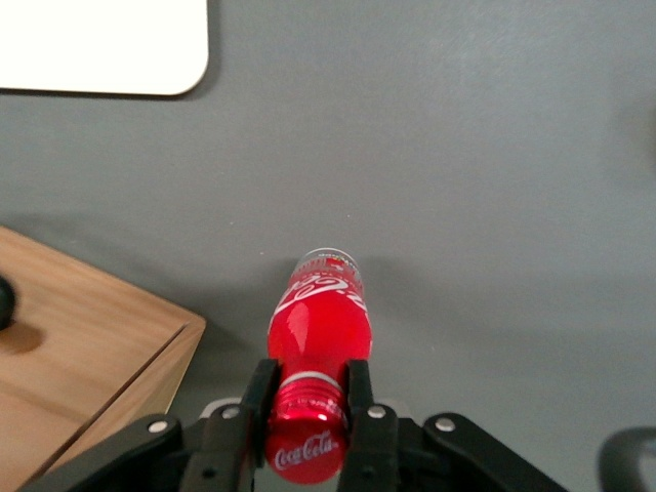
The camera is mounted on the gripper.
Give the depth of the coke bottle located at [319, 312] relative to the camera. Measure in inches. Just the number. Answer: 7.0
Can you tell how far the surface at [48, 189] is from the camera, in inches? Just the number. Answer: 13.8
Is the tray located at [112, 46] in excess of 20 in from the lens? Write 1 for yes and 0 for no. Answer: 0
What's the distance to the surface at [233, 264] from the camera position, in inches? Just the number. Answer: 14.5
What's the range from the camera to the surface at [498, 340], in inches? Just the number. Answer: 15.3
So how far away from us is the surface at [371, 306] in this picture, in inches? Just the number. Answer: 14.9
